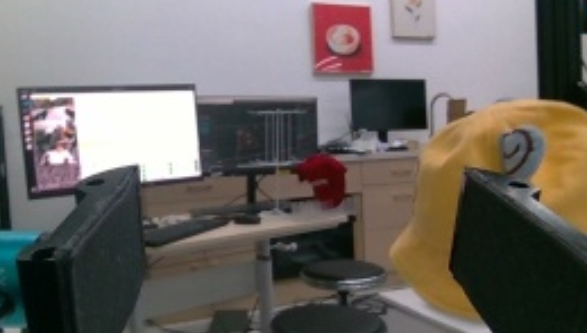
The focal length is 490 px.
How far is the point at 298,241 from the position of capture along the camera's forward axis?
2899 millimetres

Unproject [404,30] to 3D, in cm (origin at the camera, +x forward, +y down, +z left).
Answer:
(381.8, -102.6, -82.8)

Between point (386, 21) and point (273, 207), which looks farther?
point (386, 21)

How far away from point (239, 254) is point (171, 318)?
492mm

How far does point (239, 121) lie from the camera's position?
197.2 cm

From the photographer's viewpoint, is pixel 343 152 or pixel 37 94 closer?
pixel 37 94

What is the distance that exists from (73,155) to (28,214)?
1466 millimetres

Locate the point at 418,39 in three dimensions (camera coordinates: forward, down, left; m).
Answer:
(3.892, -0.974, -0.947)

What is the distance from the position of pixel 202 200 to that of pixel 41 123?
1.166 m

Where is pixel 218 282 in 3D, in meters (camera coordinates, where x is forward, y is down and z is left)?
(1.998, 0.476, 0.310)

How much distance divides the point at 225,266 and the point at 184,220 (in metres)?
0.392

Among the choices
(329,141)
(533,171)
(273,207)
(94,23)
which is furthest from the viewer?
(329,141)

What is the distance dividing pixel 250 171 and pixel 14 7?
1878mm

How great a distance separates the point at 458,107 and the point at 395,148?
1.633 ft

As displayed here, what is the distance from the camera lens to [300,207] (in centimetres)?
189.3

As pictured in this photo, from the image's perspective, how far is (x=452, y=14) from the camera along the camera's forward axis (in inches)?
158.23

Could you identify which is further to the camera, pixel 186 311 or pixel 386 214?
pixel 386 214

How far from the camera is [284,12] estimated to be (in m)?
3.450

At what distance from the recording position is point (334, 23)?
361.0 centimetres

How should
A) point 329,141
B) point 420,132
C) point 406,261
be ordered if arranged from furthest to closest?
point 420,132 > point 329,141 > point 406,261

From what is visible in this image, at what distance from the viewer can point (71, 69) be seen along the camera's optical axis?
287.1 cm

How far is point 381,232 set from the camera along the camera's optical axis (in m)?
3.066

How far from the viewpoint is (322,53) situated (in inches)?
140.85
